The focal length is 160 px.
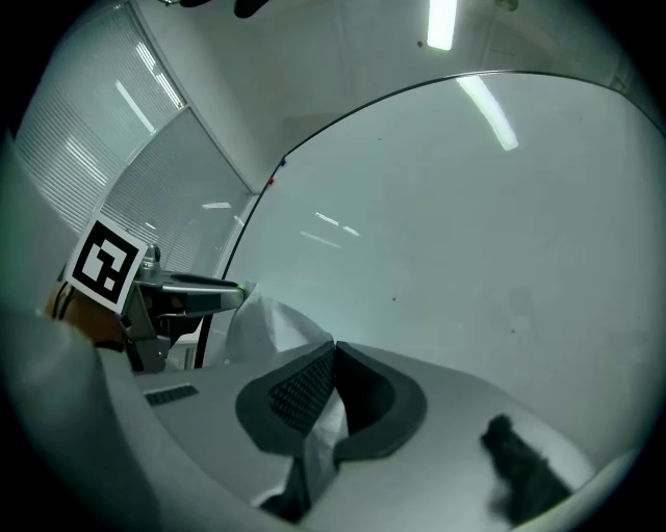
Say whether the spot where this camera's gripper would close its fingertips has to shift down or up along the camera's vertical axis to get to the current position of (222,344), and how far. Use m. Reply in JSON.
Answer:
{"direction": "down", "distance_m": 0.108}

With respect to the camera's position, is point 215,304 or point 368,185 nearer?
point 215,304

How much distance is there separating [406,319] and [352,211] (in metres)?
0.129

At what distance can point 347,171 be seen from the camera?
0.220 metres

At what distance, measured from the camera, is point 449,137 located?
5.21 inches

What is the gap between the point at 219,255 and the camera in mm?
1587

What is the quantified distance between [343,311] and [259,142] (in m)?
2.560

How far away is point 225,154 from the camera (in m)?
1.333

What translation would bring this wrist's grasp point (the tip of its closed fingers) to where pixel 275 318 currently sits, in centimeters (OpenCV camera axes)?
(-5.8, 0.4, 5.3)

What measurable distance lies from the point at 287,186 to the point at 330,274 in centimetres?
30.0

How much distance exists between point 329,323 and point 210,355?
1.186 feet

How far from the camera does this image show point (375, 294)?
0.403 feet

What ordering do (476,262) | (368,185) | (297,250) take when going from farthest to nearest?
1. (297,250)
2. (368,185)
3. (476,262)

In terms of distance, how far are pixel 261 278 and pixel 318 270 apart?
126 millimetres

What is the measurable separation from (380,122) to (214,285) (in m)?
0.391

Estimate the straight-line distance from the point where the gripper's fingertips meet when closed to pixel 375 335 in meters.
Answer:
0.037

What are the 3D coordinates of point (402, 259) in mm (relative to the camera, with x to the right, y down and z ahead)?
(54, -5, 120)

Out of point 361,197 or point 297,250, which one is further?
point 297,250

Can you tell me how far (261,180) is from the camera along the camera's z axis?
1.925 metres

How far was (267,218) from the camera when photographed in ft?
1.105

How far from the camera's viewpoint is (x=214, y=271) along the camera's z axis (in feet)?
5.070

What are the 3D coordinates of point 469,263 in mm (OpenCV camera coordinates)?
(93, -2, 89)

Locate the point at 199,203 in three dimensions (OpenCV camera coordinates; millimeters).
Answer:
(-1391, -646, 1253)

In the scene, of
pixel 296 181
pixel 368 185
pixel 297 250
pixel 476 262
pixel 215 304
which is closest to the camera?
pixel 476 262

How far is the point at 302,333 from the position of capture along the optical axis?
142 mm

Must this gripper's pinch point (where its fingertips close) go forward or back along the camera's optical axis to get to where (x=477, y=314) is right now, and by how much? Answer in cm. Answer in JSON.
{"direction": "back", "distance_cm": 3.1}

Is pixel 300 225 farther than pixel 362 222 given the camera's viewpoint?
Yes
